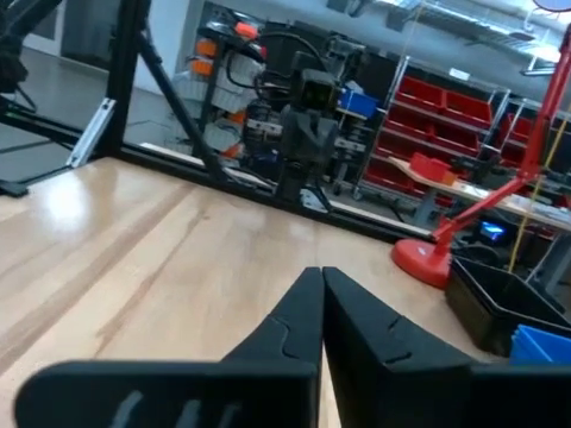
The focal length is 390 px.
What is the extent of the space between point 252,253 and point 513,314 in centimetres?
33.0

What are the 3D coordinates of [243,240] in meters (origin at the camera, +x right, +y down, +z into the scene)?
(-0.062, 0.040, 0.572)

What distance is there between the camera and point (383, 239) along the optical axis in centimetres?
76.6

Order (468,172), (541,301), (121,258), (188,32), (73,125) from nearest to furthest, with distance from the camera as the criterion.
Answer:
(121,258) < (541,301) < (73,125) < (468,172) < (188,32)

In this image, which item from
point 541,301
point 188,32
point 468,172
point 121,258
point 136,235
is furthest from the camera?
point 188,32

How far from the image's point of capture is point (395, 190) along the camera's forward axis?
162.21 inches

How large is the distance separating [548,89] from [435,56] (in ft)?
13.222

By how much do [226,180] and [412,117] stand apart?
3325mm

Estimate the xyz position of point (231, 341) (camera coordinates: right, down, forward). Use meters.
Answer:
(-0.050, 0.118, 0.354)

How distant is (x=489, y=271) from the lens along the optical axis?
0.589m

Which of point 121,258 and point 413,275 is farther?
point 413,275

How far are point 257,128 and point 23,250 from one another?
310 millimetres

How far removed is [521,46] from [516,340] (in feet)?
15.812

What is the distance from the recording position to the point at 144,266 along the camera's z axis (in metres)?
0.425

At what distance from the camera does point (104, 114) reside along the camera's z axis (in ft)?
2.246

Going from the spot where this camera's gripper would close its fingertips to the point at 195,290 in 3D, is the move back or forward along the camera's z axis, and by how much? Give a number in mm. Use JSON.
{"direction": "forward", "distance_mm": 303}

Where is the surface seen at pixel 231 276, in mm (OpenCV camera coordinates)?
(-65, 75, 465)

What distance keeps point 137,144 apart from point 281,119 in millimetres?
411

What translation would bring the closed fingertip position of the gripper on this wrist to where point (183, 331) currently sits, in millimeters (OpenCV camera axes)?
(-102, 87, 239)

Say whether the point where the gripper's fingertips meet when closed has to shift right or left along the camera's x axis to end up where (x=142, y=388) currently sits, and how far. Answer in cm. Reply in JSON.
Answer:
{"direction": "left", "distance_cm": 2.3}

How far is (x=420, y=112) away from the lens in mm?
3637

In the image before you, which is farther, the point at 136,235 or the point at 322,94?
the point at 322,94

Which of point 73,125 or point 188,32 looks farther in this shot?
point 188,32

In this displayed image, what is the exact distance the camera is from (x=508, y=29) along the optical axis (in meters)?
4.115

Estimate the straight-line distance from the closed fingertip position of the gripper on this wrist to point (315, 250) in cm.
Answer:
51.6

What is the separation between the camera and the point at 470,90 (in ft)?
13.025

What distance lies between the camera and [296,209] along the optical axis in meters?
0.759
